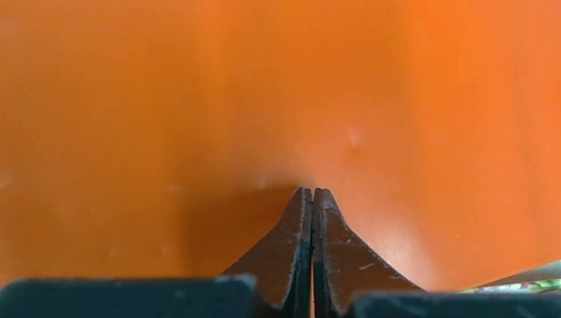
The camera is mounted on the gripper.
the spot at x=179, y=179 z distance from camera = 14 centimetres.
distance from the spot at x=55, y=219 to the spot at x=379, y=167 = 11 centimetres.
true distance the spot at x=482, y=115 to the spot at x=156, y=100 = 12 centimetres.
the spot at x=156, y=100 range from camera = 14 centimetres.
